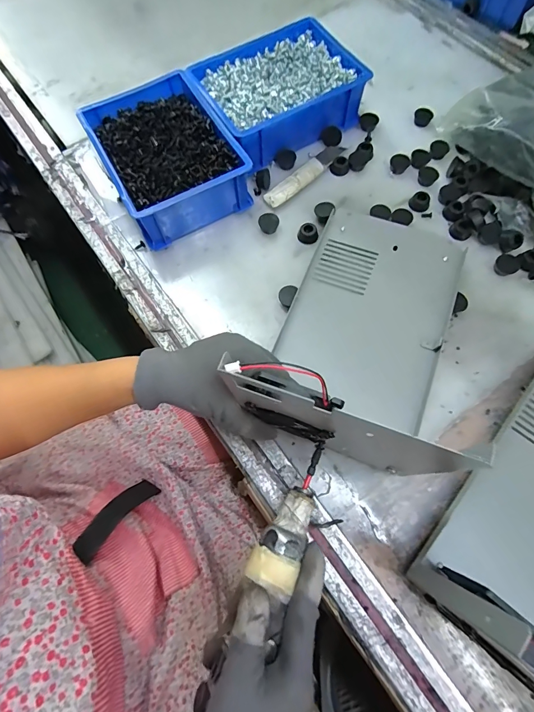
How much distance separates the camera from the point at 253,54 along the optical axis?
0.48m

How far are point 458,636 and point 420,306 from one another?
293 millimetres

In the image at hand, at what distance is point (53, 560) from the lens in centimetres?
21.8

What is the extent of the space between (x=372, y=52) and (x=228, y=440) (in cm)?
60.9

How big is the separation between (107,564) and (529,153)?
0.57m

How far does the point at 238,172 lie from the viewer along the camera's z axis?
398 mm

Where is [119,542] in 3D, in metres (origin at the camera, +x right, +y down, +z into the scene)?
(-0.148, 0.187, 0.366)

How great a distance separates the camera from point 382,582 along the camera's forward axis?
31.5cm

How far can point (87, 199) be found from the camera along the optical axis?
47.8 cm

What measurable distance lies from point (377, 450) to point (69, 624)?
265mm

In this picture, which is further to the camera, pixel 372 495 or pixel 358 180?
pixel 358 180

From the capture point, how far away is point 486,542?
1.086ft

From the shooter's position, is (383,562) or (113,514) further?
(113,514)

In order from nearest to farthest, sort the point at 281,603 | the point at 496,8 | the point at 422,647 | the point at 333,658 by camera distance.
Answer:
the point at 281,603 → the point at 422,647 → the point at 496,8 → the point at 333,658

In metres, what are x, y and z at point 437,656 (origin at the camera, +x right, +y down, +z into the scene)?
(0.138, 0.242, 0.294)

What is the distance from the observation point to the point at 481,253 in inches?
16.62

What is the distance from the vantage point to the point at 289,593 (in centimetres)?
26.2

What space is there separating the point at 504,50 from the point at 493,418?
1.858 feet

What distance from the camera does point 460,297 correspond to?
383 millimetres

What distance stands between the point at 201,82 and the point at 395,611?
2.026ft

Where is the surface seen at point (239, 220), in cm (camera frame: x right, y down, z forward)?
(-3.5, -16.9, 45.2)

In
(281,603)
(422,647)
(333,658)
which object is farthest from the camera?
(333,658)

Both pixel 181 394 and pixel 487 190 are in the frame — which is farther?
pixel 487 190
